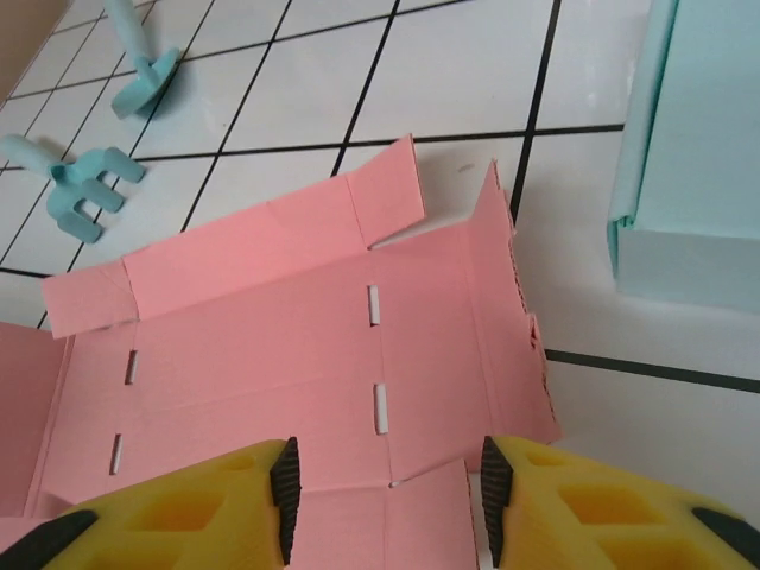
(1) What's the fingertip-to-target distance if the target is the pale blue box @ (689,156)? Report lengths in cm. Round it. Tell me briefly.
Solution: Looks like 12 centimetres.
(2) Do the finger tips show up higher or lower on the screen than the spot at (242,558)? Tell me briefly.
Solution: The finger tips are higher in the frame.
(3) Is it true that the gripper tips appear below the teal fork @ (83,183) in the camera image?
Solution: Yes.
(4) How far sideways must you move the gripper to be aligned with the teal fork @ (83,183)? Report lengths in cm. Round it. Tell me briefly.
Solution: My estimate is 22 centimetres to the left.
